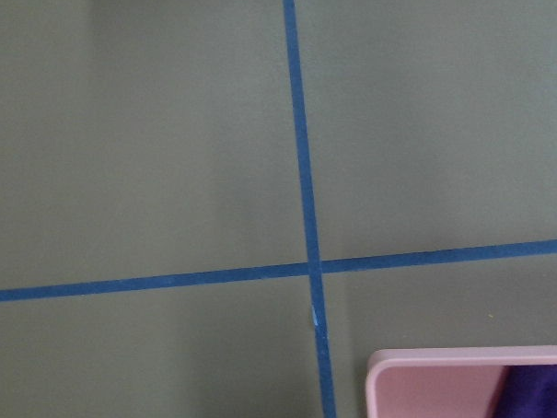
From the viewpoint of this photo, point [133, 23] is 39.9 cm away.
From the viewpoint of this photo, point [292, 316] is 33.6 cm away.
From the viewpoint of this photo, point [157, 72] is 38.7 cm away.
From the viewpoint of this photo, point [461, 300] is 32.4 cm away.
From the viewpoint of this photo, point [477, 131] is 34.5 cm away.
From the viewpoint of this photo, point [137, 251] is 36.0 cm away.
